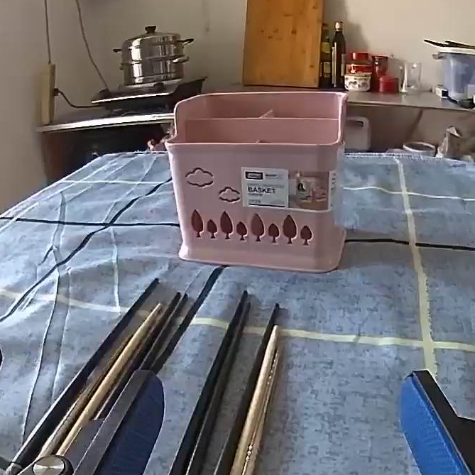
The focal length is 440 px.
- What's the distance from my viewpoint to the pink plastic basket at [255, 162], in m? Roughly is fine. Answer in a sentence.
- In this image, the depth of the pink plastic basket at [255, 162] is roughly 0.34 m.
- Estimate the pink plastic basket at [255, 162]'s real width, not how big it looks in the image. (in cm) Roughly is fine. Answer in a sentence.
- In reality, the pink plastic basket at [255, 162] is 14 cm wide.
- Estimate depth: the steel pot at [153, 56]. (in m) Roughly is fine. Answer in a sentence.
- The camera sees the steel pot at [153, 56] at a depth of 1.39 m.
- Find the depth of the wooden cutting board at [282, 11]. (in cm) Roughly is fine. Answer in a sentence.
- The camera is separated from the wooden cutting board at [282, 11] by 150 cm.
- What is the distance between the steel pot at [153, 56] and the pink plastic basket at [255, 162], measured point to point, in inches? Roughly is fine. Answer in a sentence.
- The estimated distance from the pink plastic basket at [255, 162] to the steel pot at [153, 56] is 52 in.
